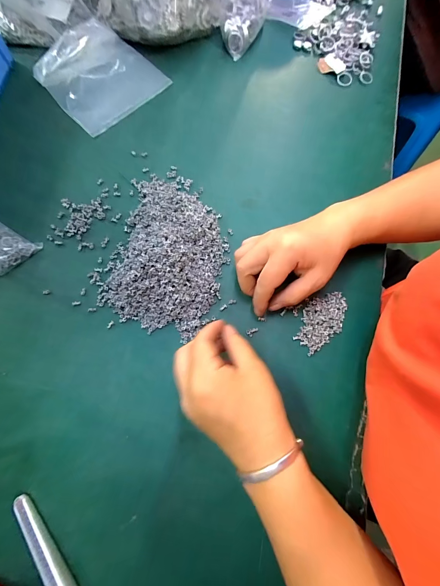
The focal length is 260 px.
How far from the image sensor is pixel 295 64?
15.57 inches

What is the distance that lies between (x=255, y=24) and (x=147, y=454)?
604 mm

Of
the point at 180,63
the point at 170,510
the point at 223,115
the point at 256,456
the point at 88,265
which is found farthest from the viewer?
the point at 180,63

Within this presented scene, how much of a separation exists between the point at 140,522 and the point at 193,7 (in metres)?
0.64

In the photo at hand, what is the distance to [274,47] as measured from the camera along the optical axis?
1.312 feet

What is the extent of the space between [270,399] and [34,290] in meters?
0.29

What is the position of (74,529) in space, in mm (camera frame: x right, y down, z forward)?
(-131, 214, 233)

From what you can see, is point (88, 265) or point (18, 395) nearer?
point (18, 395)

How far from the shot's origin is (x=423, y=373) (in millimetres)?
184

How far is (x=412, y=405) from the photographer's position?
183 millimetres

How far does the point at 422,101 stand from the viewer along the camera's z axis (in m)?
0.70

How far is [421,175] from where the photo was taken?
0.863ft

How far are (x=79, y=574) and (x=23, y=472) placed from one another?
99mm

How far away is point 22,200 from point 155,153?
0.602ft

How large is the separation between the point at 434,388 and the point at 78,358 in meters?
0.31

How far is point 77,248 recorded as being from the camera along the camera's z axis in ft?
1.03

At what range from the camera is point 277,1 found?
0.42 meters

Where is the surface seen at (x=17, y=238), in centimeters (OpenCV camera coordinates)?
(-24.2, -6.5, 31.2)

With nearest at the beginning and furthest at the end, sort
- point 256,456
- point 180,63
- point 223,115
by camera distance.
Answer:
point 256,456, point 223,115, point 180,63

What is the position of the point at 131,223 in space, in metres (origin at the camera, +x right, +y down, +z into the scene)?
(-0.109, -0.086, 0.322)

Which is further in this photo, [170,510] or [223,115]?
[223,115]

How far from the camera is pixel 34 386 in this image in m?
0.27

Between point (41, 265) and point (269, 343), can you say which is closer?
point (269, 343)
